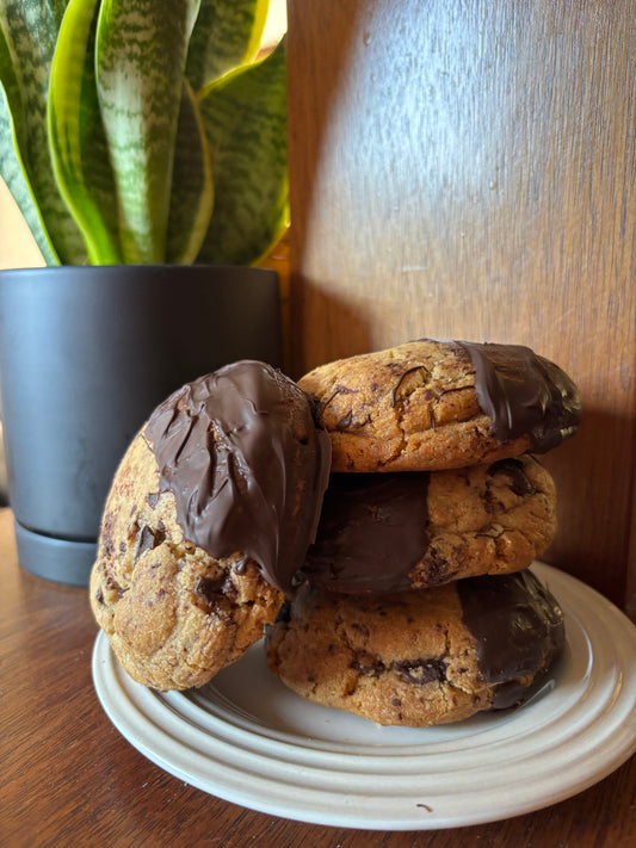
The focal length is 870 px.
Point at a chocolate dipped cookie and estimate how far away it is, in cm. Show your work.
Position in the image: (209, 524)
Endpoints: (144, 684), (271, 369)
Apparent size = sqrt((271 - 144)^2 + (684 - 369)^2) = 340 px
Actual size: about 9.3 cm
Depth = focal length * actual size / apparent size = 870 * 9.3 / 340 = 23.8 cm
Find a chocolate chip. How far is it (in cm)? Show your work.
Position in the image: (420, 670)
Endpoints: (393, 667), (445, 672)
Apparent size = sqrt((445 - 393)^2 + (672 - 667)^2) = 52 px
Actual size: about 1.5 cm
Depth = focal length * actual size / apparent size = 870 * 1.5 / 52 = 25.1 cm
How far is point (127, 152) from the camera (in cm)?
34.8
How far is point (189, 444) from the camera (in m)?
0.246
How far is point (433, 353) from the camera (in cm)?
25.2
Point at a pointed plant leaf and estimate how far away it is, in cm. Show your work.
Position in the image: (247, 161)
Endpoints: (240, 264), (254, 63)
Apparent size = sqrt((254 - 240)^2 + (264 - 63)^2) = 201 px
Actual size: about 9.4 cm
Depth = focal length * actual size / apparent size = 870 * 9.4 / 201 = 40.7 cm
